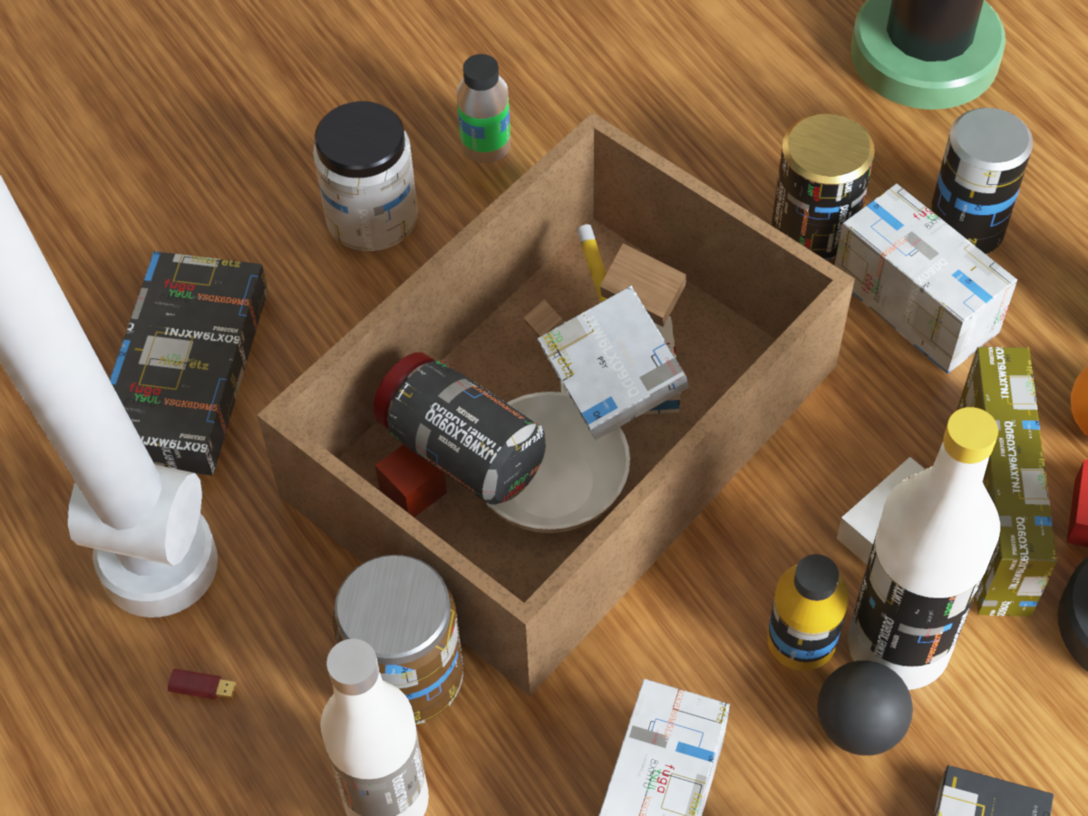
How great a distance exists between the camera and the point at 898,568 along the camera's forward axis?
119.5 centimetres

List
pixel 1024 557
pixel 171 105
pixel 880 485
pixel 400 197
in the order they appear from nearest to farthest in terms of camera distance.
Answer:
pixel 1024 557 < pixel 880 485 < pixel 400 197 < pixel 171 105

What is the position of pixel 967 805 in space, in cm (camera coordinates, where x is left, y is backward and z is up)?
(-29.2, -125.3, -27.4)

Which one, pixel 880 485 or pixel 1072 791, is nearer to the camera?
pixel 1072 791

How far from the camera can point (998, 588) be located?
132.4cm

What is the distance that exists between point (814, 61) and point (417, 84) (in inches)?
14.30

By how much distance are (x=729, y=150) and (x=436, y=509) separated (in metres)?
0.439

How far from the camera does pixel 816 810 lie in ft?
4.208

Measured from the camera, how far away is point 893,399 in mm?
1465

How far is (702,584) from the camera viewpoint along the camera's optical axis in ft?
4.525

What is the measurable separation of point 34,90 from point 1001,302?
2.889ft

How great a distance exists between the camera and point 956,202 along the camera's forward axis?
1487 millimetres

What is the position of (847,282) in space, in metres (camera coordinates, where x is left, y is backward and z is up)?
(-0.230, -1.380, 0.095)

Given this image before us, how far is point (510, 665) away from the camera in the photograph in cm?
131.5

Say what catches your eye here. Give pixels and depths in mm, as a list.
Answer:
- bottle (371,737): 1145 mm

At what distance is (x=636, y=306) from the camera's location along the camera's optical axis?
1.382 meters

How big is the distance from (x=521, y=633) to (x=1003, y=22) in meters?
0.804

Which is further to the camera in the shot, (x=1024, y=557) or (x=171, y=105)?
(x=171, y=105)
